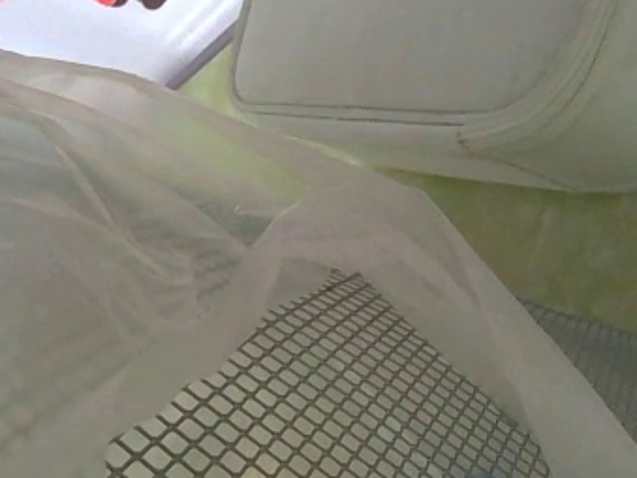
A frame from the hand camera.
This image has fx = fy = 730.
Along the camera's viewing axis, the spot at pixel (382, 55) is 32.3 cm out.
From the lens, the spot at pixel (583, 313) is about 32.3 cm away.
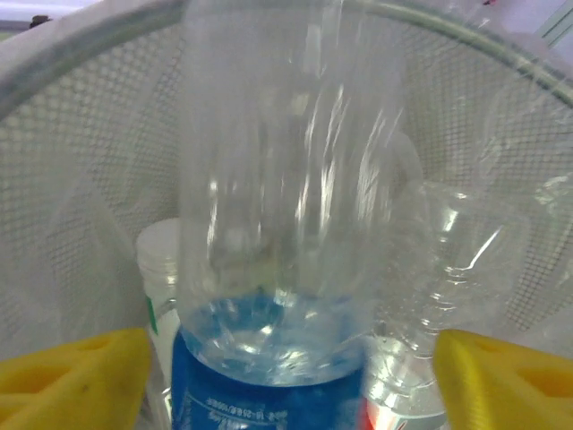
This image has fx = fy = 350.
Along the camera's viewing axis, the spot at pixel (14, 61) is 8.7 cm out.
From the lens, the spot at pixel (65, 377) is about 6.5 cm away.
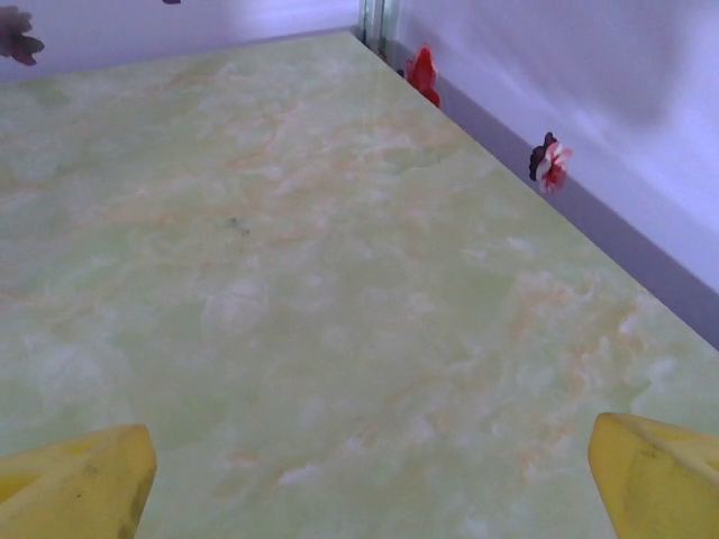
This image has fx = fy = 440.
Along the camera's viewing axis, the spot at pixel (43, 38) is 34.4 cm out.
From the lens, the spot at pixel (79, 257) is about 22.7 cm away.
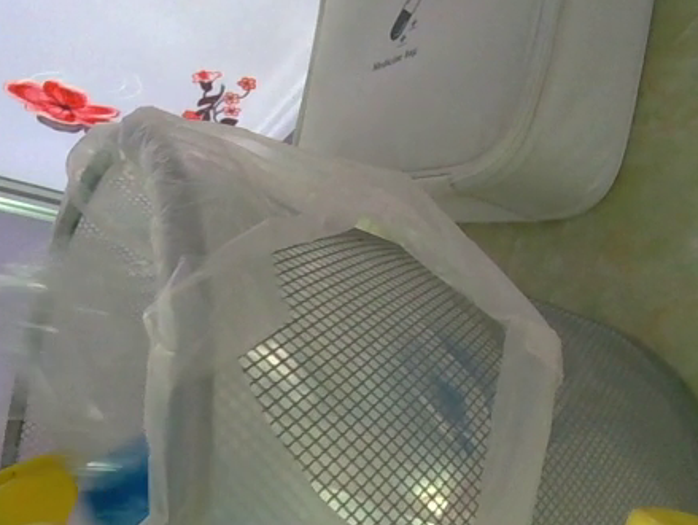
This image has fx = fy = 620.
Along the camera's viewing axis, the spot at pixel (100, 143) is 21.8 cm out.
From the lens, the spot at pixel (352, 199) is about 19.6 cm away.
